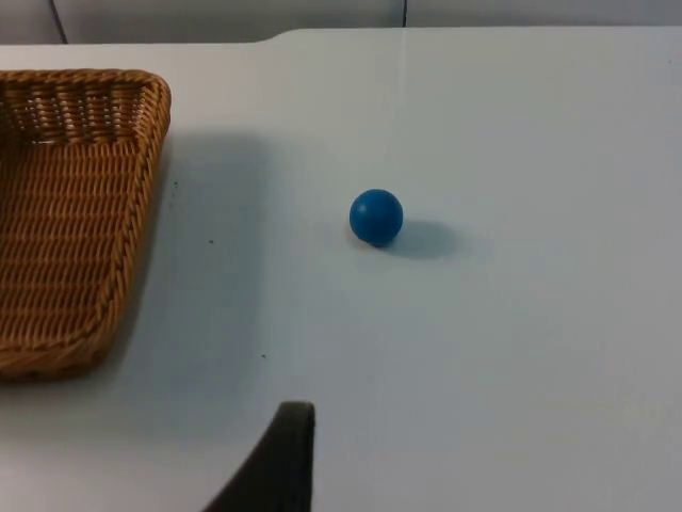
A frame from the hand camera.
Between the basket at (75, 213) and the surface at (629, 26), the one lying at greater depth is the surface at (629, 26).
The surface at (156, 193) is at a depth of 56 centimetres.
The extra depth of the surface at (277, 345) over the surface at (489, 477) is 6 centimetres.
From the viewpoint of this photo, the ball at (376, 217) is 49 centimetres away.
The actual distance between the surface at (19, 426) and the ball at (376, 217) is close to 28 centimetres.
